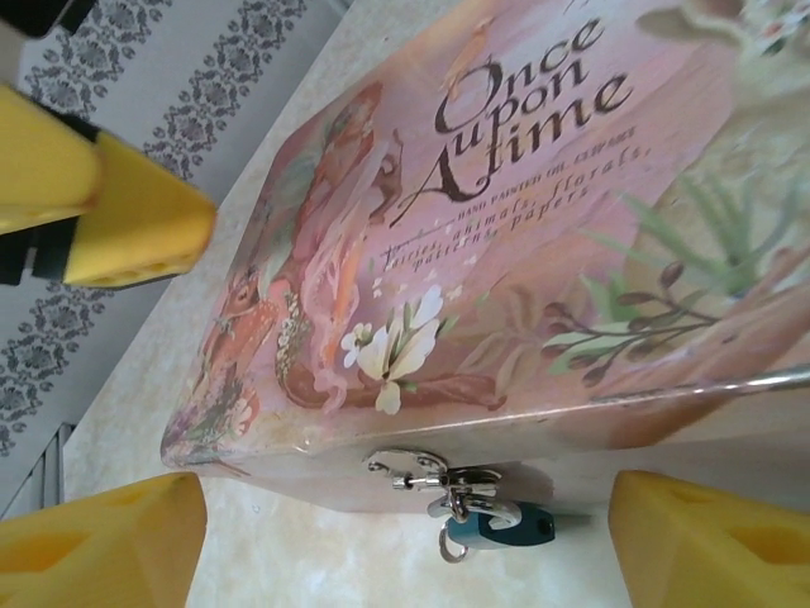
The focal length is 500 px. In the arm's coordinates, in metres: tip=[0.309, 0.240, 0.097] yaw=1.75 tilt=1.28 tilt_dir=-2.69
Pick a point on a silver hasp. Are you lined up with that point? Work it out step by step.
Silver hasp: pixel (418, 469)
Going straight down, the gripper lands at: (606, 580)
Gap right in the image ~ -0.008 m
Gap up in the image ~ 0.013 m
Image right, in the arm's axes = (cos(yaw), sin(yaw)) = (cos(1.75), sin(1.75)) = (-0.178, 0.984)
Image up, in the arm's axes = (-sin(yaw), cos(yaw)) = (-0.984, -0.178)
Move = gap right * image right + gap up * image up = -0.008 * (-0.178, 0.984) + 0.013 * (-0.984, -0.178) = (-0.011, -0.010) m
Target = tip + move = (0.309, 0.240) + (-0.011, -0.010) = (0.298, 0.230) m
Length of the move = sqrt((-0.011)**2 + (-0.010)**2) = 0.015 m
Lined up (within 0.02 m)? 0.015 < 0.02, so yes
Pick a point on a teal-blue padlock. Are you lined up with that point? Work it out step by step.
Teal-blue padlock: pixel (504, 526)
Going straight down, the gripper lands at: (606, 580)
Gap right in the image ~ -0.013 m
Gap up in the image ~ 0.012 m
Image right, in the arm's axes = (cos(yaw), sin(yaw)) = (cos(1.75), sin(1.75)) = (-0.178, 0.984)
Image up, in the arm's axes = (-sin(yaw), cos(yaw)) = (-0.984, -0.178)
Move = gap right * image right + gap up * image up = -0.013 * (-0.178, 0.984) + 0.012 * (-0.984, -0.178) = (-0.009, -0.015) m
Target = tip + move = (0.309, 0.240) + (-0.009, -0.015) = (0.300, 0.225) m
Length of the move = sqrt((-0.009)**2 + (-0.015)**2) = 0.017 m
Lined up (within 0.02 m)? 0.017 < 0.02, so yes
